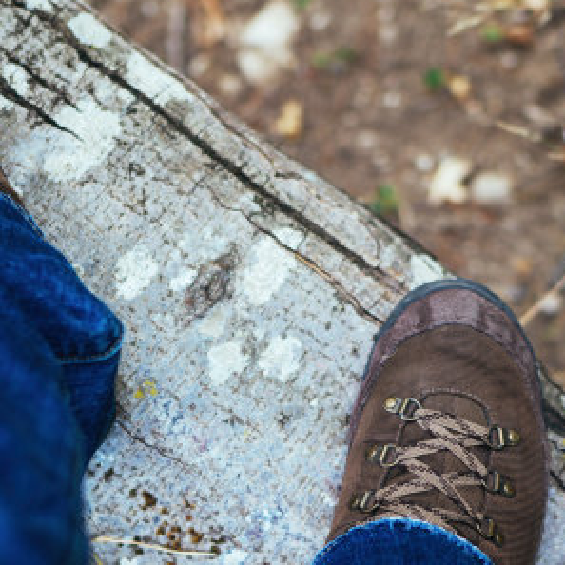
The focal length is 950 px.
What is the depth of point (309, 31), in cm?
74.2
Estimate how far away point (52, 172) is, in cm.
50.5
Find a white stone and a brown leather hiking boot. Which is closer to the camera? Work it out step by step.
White stone: pixel (269, 42), depth ≈ 74.8 cm
Brown leather hiking boot: pixel (451, 428), depth ≈ 50.3 cm
Compare the depths: 50.3 < 74.8
Closer: brown leather hiking boot
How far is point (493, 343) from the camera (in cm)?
51.1
